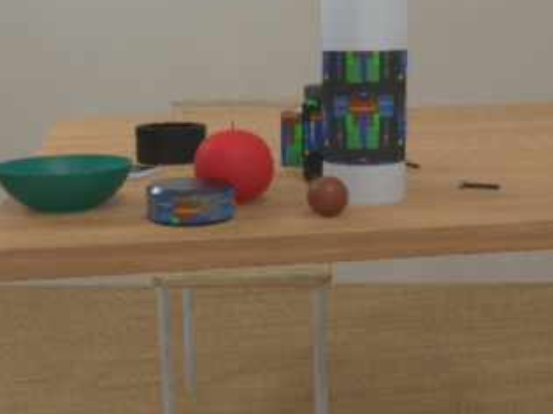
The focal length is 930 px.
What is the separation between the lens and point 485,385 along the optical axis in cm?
271.0

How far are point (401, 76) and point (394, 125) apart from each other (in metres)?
0.05

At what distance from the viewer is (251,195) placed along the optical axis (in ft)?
3.11

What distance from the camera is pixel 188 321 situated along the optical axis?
265.1 centimetres

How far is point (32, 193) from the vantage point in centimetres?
91.0

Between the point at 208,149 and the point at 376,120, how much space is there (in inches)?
6.80

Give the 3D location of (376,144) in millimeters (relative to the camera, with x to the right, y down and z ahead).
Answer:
(102, -63, 945)

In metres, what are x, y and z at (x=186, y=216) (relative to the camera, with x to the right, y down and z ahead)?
(-0.083, 0.009, 0.858)

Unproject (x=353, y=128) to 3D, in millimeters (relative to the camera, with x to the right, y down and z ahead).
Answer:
(78, -79, 943)

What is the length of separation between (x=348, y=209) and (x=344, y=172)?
0.150 ft

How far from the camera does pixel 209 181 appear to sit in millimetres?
901

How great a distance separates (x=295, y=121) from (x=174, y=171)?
0.17 m

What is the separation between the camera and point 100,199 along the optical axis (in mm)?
941

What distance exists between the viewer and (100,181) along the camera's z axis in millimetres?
919

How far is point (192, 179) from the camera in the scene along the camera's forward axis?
0.91m

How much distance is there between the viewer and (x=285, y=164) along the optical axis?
47.91 inches
